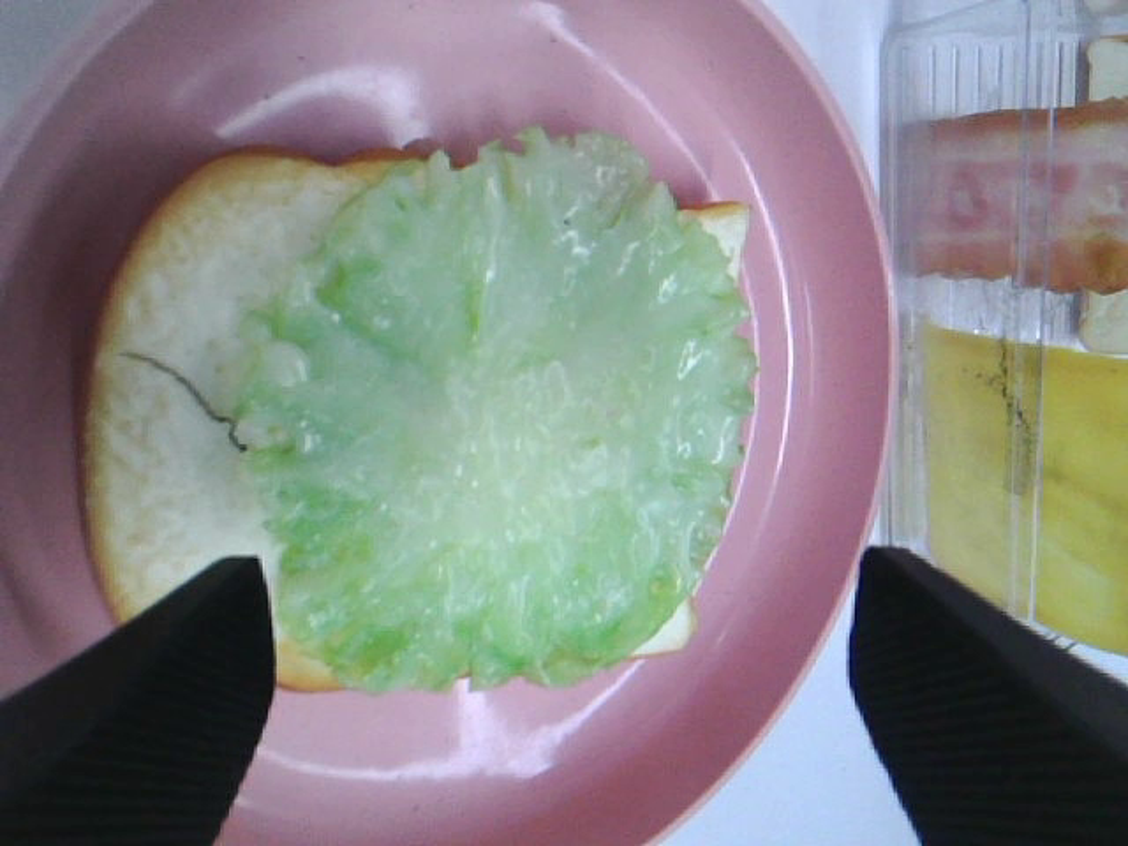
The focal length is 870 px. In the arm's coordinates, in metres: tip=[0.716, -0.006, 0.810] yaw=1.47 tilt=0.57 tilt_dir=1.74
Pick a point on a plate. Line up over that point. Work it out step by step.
Plate: pixel (166, 87)
Where the gripper would land: (415, 503)
Error right in the picture ≈ -0.035 m
Error up in the picture ≈ 0.072 m
Picture right, in the arm's axes = (cos(yaw), sin(yaw)) = (cos(1.47), sin(1.47)) = (0.101, 0.995)
Picture up, in the arm's axes = (-sin(yaw), cos(yaw)) = (-0.995, 0.101)
Move = error right * picture right + error up * picture up = -0.035 * (0.101, 0.995) + 0.072 * (-0.995, 0.101) = (-0.075, -0.028) m
New position = tip + move = (0.716, -0.006) + (-0.075, -0.028) = (0.641, -0.034) m
Distance to move = sqrt((-0.075)^2 + (-0.028)^2) = 0.080 m
Lined up to begin with (within 0.02 m)? 0.080 >= 0.02, so no
